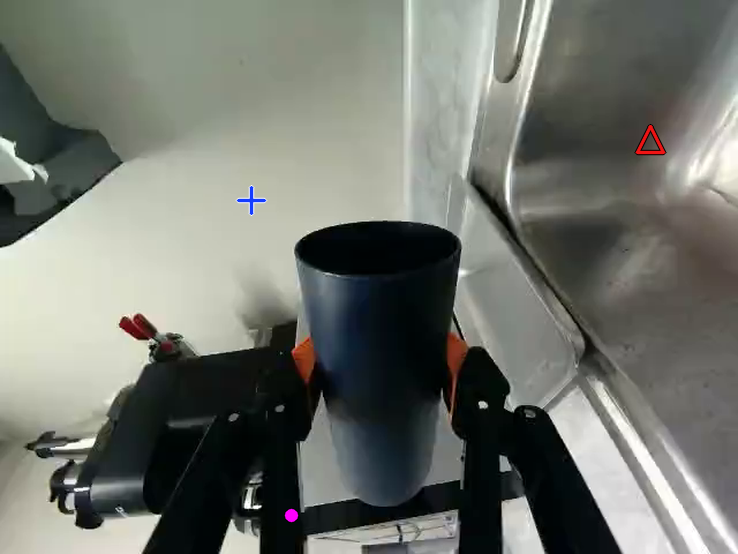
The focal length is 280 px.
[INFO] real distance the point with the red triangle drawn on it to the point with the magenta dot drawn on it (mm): 449
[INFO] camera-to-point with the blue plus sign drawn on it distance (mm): 474
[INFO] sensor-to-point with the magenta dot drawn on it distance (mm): 84
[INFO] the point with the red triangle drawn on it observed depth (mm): 292
